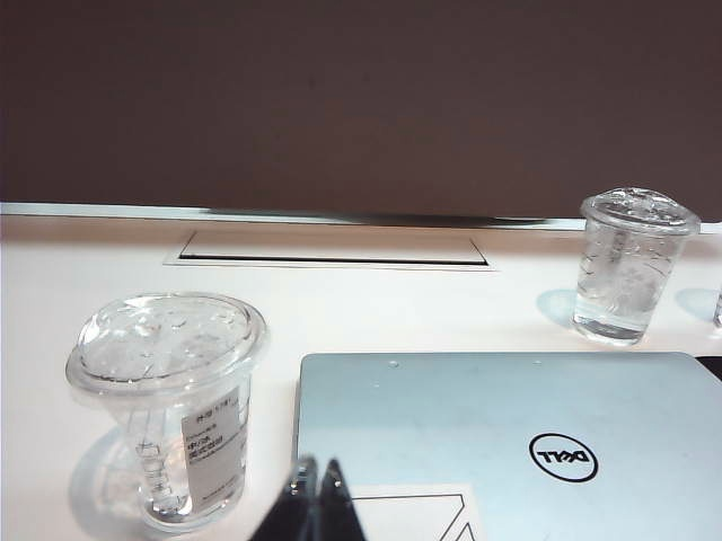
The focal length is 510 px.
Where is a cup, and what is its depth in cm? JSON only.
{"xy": [637, 231], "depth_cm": 42.3}
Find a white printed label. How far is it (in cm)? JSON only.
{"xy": [214, 434], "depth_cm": 25.2}
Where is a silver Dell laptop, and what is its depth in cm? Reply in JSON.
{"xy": [575, 445], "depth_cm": 32.5}
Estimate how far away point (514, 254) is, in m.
0.675
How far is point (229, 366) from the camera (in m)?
0.239
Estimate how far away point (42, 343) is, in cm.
42.9
